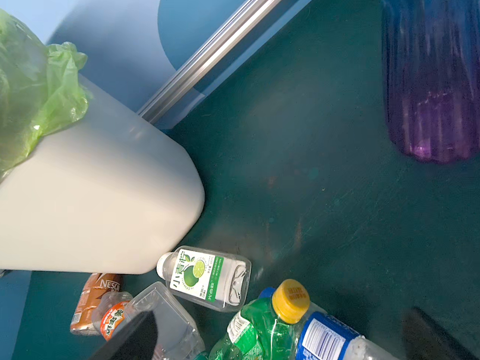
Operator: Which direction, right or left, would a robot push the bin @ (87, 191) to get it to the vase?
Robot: right
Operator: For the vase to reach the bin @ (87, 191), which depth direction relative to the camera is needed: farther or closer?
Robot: farther
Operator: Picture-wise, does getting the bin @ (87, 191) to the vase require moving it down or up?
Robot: up
